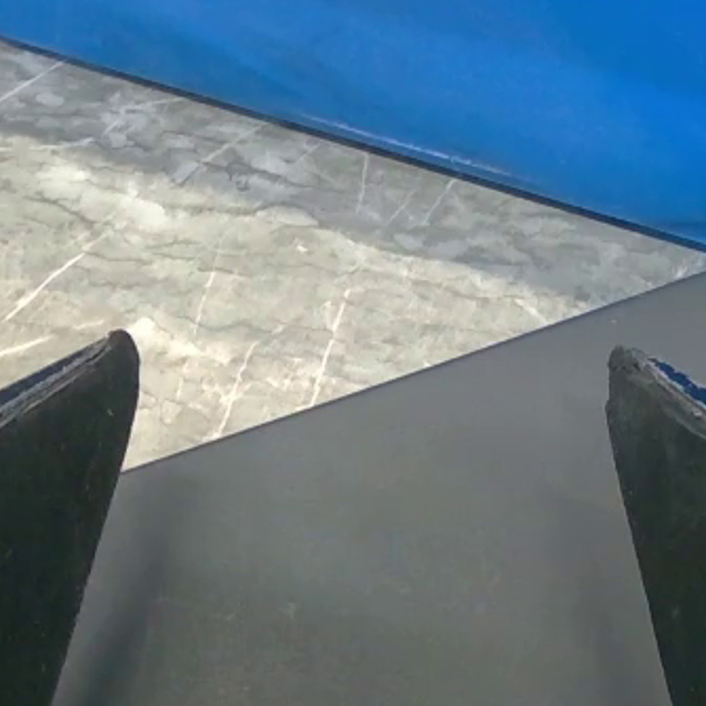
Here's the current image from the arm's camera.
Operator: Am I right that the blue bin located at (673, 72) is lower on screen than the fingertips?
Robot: Nope
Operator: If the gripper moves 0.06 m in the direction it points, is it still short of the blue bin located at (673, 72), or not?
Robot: Yep
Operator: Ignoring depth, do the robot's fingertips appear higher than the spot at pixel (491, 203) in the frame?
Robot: Nope
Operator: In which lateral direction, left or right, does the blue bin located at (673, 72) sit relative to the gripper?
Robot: right
